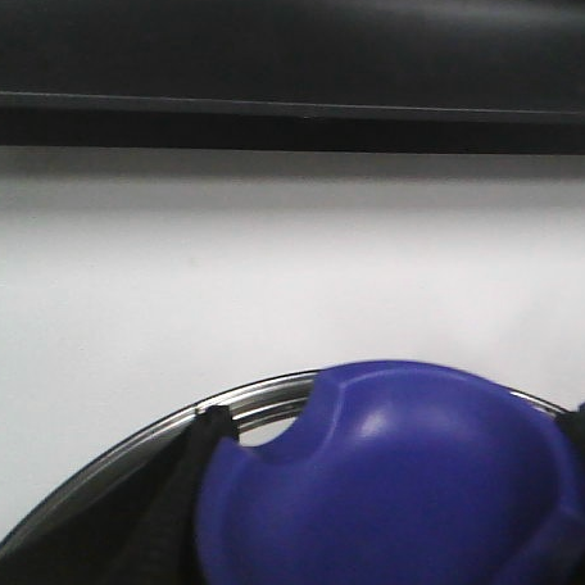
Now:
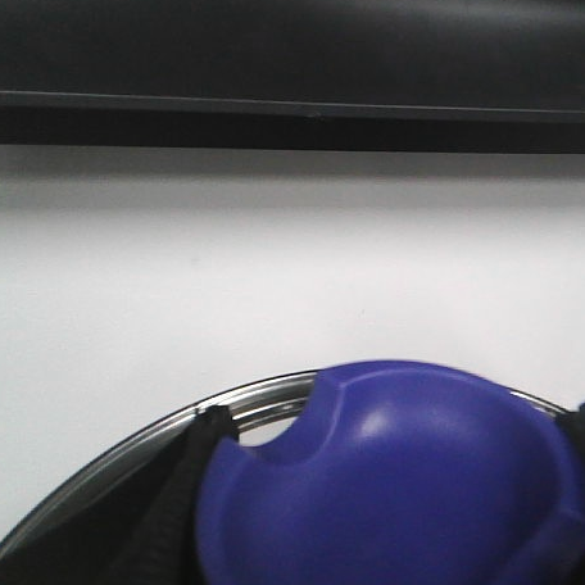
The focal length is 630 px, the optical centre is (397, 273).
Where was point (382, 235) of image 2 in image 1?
[381, 236]
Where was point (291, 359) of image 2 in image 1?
[291, 360]
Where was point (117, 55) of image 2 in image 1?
[116, 57]
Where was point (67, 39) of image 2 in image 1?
[66, 41]
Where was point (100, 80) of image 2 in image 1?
[99, 82]
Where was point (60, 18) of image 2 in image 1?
[60, 21]
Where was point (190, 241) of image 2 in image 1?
[189, 242]
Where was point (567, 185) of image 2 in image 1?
[565, 186]
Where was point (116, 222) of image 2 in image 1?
[115, 223]
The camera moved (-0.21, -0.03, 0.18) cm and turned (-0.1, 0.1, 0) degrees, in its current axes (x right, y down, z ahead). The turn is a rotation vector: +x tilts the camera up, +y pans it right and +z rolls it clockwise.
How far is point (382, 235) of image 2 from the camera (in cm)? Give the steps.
Match in image 1: (381, 236)
Lens distortion: small
With the camera's turn undone = (381, 236) rotated by (0.1, -0.1, 0) degrees = (380, 235)
Shift in x = 380 - 382 = -2 px, too small to triangulate
Estimated depth ≈ 39.2 cm
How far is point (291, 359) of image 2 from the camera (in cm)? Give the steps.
Match in image 1: (291, 360)
Lens distortion: small
With the camera's turn undone = (291, 360) rotated by (0.1, -0.1, 0) degrees = (290, 359)
Shift in x = 290 - 291 = -1 px, too small to triangulate
Estimated depth ≈ 40.2 cm
